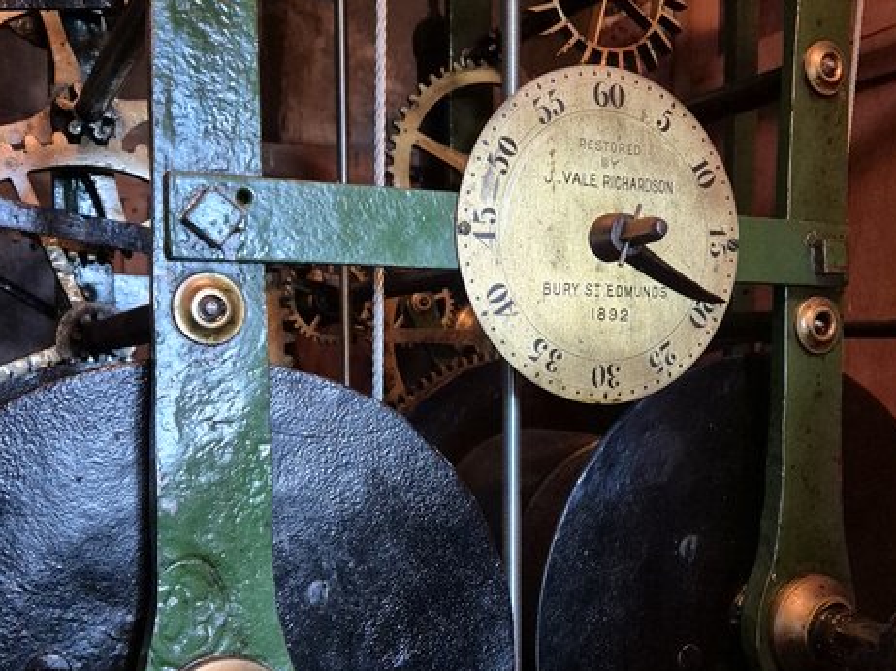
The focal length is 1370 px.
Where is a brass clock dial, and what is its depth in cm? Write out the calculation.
Position in the image: (596, 233)
Opposite edges: (580, 66), (615, 400)
Size in the image = sqrt((615 - 580)^2 + (400 - 66)^2) = 336 px
Physical size ≈ 18.2 cm
Distance = focal length * physical size / size in the image = 1370 * 18.2 / 336 = 74.2 cm
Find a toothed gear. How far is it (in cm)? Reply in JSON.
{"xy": [0, 132], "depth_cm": 114.8}
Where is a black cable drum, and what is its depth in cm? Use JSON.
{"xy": [681, 607], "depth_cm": 85.3}
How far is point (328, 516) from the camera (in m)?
0.72
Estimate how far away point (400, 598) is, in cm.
74.8
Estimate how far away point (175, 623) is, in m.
0.65
